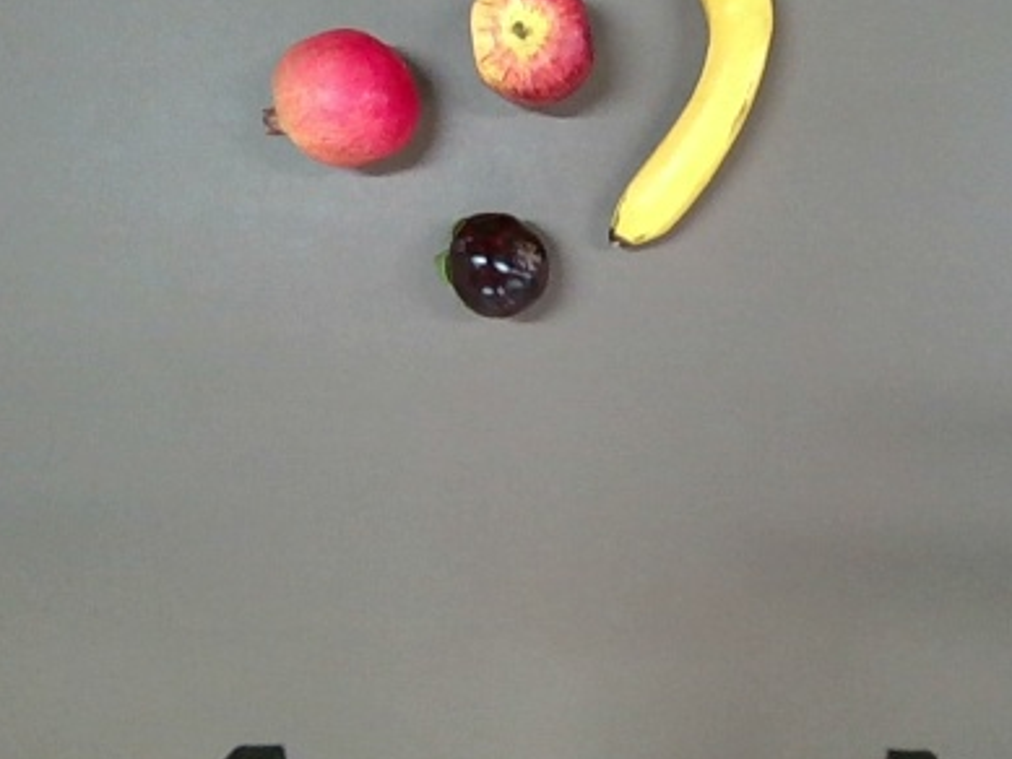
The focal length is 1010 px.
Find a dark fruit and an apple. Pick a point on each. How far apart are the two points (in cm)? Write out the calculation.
Dark fruit: pixel (498, 256), depth ≈ 56.8 cm
Apple: pixel (532, 35), depth ≈ 53.9 cm
Offset across the image ≈ 11.6 cm
Depth offset = 56.8 - 53.9 = 2.9 cm
Distance = sqrt(offset across the image^2 + depth offset^2) = sqrt(11.6^2 + 2.9^2) = 12.0 cm
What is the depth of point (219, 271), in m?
0.631
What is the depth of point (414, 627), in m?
0.663
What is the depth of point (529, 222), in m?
0.617
